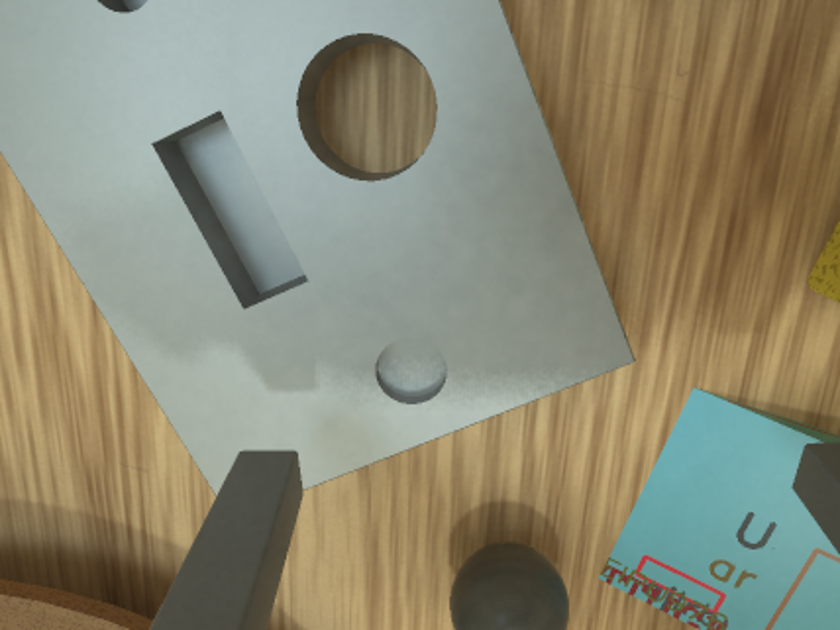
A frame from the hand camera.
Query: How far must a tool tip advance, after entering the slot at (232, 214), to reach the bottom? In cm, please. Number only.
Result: 1
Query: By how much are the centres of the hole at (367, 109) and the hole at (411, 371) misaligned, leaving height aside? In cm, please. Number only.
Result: 5
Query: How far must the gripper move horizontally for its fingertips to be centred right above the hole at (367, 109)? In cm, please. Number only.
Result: 6
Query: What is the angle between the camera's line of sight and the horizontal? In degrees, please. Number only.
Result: 72
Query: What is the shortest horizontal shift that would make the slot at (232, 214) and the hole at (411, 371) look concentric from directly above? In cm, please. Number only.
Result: 4
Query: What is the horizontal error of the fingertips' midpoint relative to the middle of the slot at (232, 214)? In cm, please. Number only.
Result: 7
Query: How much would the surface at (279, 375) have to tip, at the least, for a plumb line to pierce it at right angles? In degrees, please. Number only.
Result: 0
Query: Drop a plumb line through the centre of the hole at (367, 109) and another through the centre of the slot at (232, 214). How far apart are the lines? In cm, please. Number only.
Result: 3
